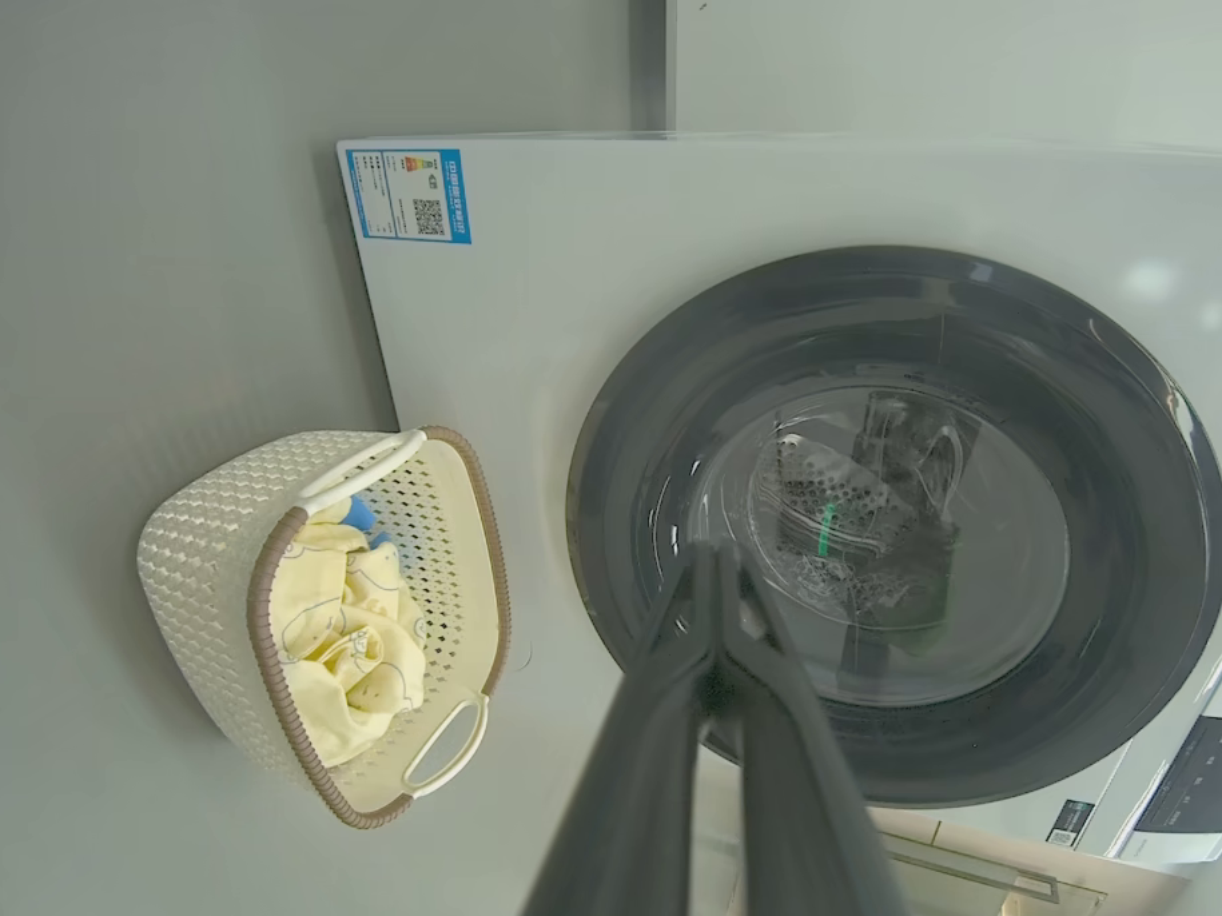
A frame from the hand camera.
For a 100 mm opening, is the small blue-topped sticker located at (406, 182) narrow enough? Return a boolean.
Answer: true
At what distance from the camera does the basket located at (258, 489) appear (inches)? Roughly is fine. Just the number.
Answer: 15
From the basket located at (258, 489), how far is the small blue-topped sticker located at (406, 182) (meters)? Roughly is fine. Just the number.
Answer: 0.24
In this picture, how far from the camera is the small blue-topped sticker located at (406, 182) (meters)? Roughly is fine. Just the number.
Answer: 0.47
